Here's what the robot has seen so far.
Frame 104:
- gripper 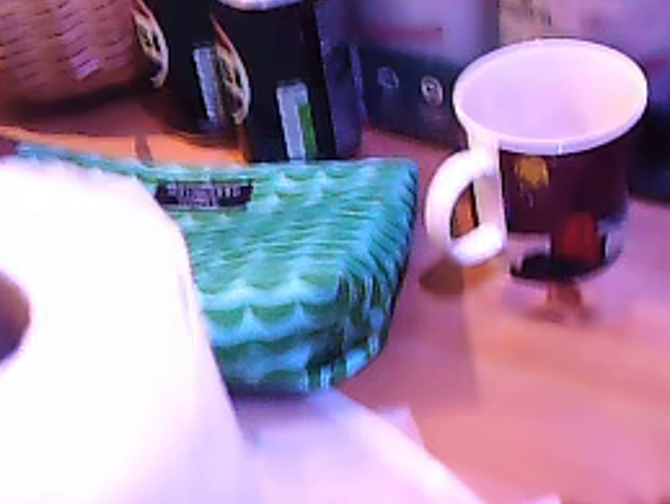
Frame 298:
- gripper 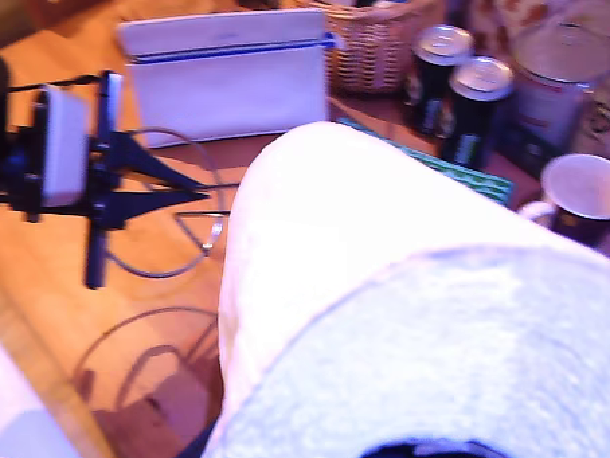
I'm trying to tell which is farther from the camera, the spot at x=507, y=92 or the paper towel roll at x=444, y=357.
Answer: The spot at x=507, y=92.
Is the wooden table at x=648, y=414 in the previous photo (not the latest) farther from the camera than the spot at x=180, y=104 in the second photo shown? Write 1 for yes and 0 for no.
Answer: 0
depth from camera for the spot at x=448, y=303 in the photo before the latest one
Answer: 0.528m.
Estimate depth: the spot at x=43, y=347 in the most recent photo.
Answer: 0.575m.
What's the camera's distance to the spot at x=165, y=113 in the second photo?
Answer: 0.719m.
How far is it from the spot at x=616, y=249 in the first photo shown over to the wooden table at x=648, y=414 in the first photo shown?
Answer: 0.096m.
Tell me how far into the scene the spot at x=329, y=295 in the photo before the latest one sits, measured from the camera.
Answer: 0.464m.
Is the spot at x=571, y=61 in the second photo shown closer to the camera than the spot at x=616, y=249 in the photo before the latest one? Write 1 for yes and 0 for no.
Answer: 0
